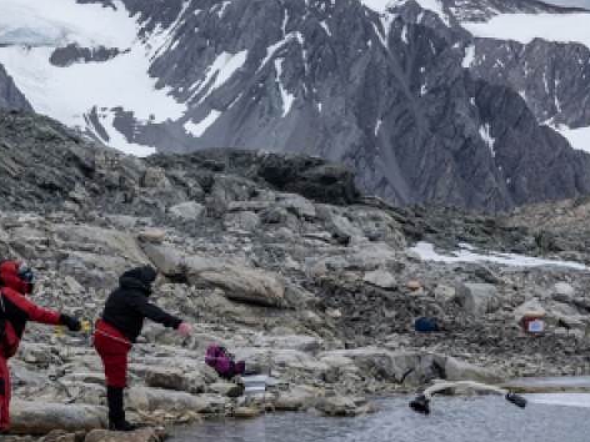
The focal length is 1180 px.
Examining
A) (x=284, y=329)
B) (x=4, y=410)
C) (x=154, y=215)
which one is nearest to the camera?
(x=4, y=410)

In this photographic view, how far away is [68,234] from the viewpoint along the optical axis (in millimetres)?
25161

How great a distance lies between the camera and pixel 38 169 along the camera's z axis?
3366cm

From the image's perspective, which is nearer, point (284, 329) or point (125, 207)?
point (284, 329)

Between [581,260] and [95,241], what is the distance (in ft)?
91.2

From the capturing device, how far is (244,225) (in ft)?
125

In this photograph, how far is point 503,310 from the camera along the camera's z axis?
28.9m

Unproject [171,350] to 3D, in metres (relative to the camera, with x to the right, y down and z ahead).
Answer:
(-2.05, 2.15, 19.49)

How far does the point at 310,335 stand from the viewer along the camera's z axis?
23.3 meters

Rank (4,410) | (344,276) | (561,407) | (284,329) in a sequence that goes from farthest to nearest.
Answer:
1. (344,276)
2. (284,329)
3. (561,407)
4. (4,410)

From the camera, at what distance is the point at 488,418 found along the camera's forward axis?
1714 centimetres

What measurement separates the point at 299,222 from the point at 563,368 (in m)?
17.3

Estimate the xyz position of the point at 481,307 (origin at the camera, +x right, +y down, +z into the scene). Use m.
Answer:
(4.46, 2.08, 28.27)

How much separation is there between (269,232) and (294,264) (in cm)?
715

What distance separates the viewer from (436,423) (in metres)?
16.5

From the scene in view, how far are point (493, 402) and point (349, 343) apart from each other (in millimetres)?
5262

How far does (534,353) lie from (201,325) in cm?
723

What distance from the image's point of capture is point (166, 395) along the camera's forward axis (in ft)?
54.1

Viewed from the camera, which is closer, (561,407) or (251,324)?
(561,407)

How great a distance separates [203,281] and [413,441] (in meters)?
9.94

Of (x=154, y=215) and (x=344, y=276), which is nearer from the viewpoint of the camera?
(x=344, y=276)

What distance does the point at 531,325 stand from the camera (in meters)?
26.9

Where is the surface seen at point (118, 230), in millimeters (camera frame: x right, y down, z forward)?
(-4137, 226, 27563)
